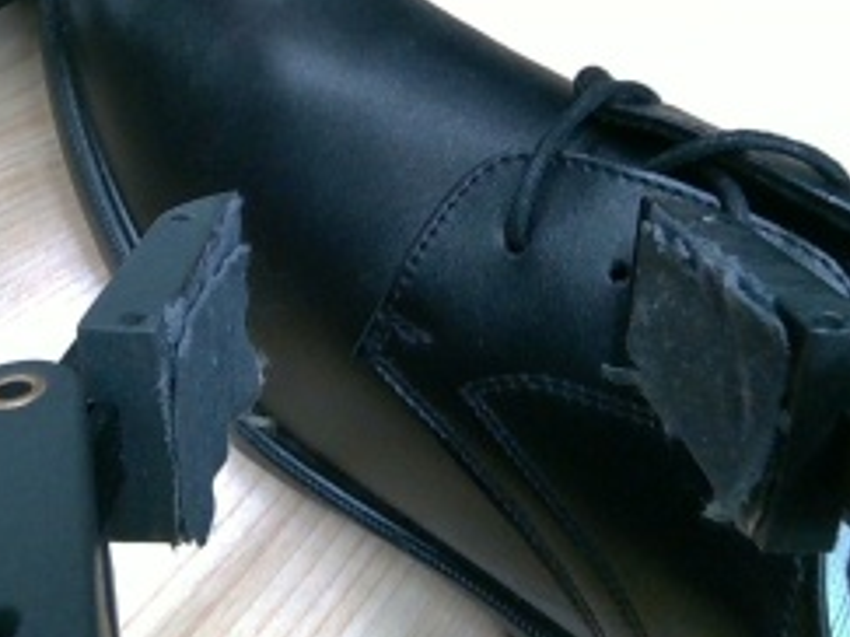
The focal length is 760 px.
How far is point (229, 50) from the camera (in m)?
0.16
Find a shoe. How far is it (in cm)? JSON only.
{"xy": [501, 302], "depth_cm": 12.5}
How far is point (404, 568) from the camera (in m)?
0.17
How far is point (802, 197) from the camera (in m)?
0.11
